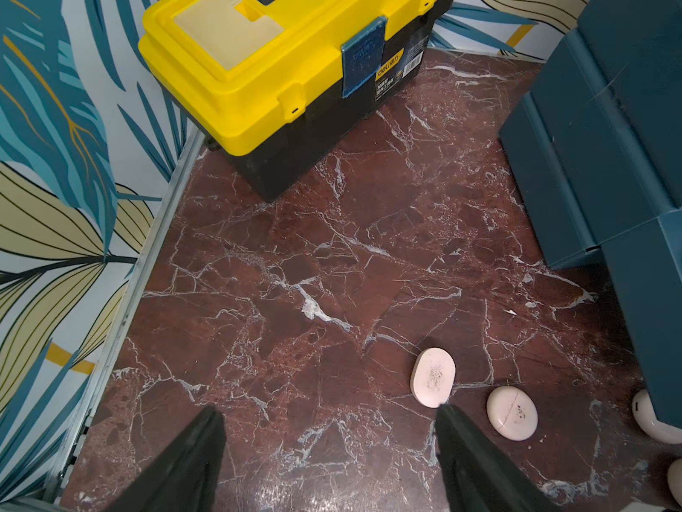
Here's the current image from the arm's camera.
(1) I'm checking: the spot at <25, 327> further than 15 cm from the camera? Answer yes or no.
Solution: yes
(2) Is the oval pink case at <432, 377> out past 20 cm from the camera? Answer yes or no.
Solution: yes
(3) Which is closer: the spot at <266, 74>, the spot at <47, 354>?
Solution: the spot at <266, 74>
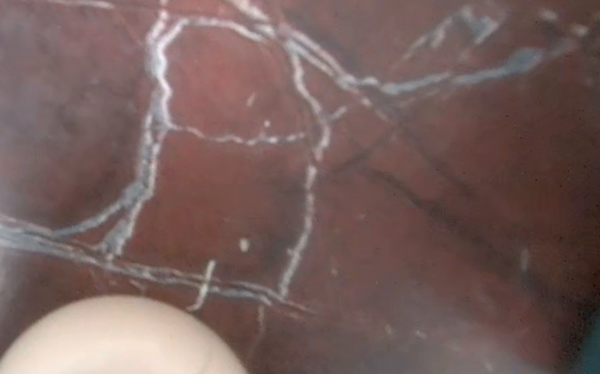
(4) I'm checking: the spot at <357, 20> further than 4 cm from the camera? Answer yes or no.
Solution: yes
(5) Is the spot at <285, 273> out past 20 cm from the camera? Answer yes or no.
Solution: no
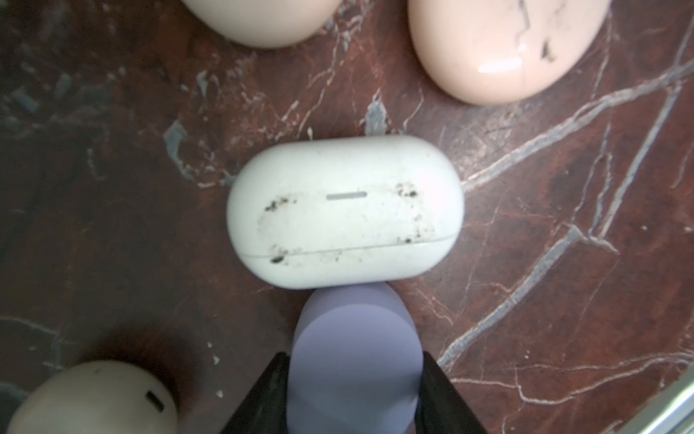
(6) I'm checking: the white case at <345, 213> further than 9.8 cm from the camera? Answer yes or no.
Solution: no
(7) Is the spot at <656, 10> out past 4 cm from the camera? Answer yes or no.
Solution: yes
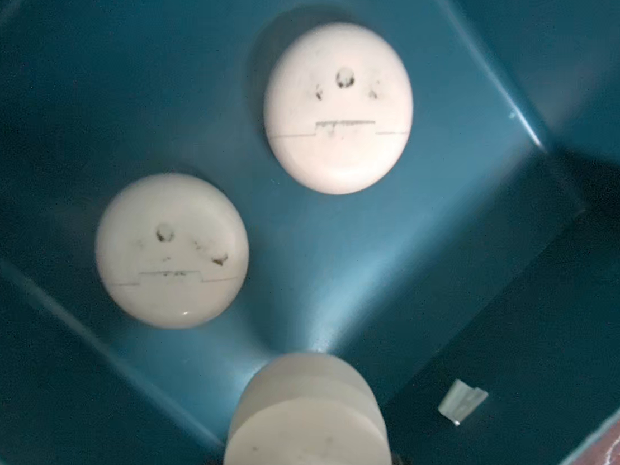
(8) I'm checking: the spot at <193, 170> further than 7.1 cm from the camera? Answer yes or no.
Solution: yes
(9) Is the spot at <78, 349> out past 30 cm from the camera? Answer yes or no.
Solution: no
